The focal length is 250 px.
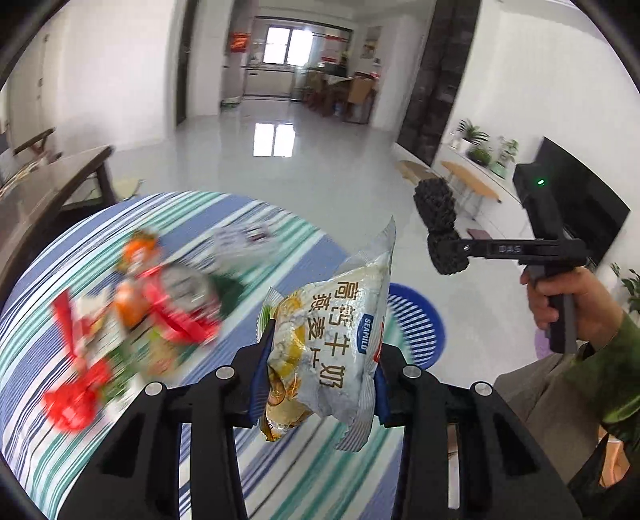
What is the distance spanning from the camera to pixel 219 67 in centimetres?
235.5

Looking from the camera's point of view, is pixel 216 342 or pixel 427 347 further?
pixel 427 347

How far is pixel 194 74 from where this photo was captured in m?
2.26

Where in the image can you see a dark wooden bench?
[52, 187]

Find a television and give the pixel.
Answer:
(579, 204)

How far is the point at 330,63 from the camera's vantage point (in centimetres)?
385.3

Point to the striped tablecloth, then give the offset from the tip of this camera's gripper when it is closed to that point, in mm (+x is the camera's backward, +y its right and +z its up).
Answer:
(293, 257), offset (-209, -36, 50)

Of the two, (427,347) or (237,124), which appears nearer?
(427,347)

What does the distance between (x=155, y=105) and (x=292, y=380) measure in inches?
103.44

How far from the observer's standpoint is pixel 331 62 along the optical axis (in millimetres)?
3847

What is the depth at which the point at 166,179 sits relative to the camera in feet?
4.50

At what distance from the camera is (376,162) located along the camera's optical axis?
7.221ft

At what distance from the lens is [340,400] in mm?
76

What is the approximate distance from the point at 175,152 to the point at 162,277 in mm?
2167

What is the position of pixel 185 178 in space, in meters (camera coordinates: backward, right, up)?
(-1.401, -0.907, 0.605)

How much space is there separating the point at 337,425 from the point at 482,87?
2.66m

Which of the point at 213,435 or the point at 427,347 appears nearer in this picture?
the point at 213,435

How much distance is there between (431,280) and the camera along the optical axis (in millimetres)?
1100

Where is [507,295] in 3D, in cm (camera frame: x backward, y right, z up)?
(-114.0, 111.2, -16.3)

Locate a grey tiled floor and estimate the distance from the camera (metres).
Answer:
(303, 159), 1.913 metres

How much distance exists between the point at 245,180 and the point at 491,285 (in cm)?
166.3
